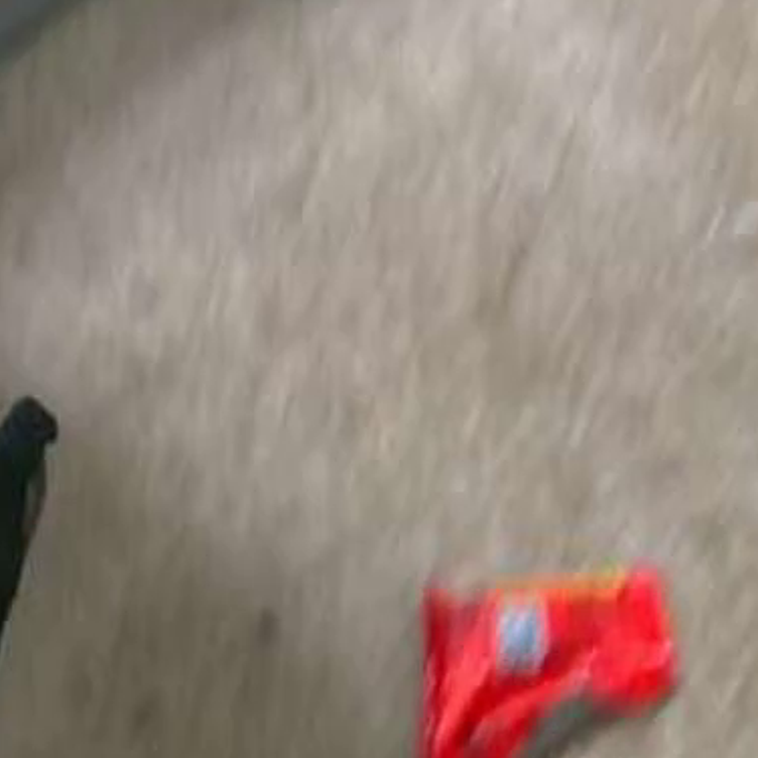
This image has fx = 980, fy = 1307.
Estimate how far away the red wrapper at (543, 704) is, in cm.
26.3
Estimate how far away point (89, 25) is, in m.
0.425
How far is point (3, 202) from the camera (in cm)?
37.5
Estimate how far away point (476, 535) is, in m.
0.293
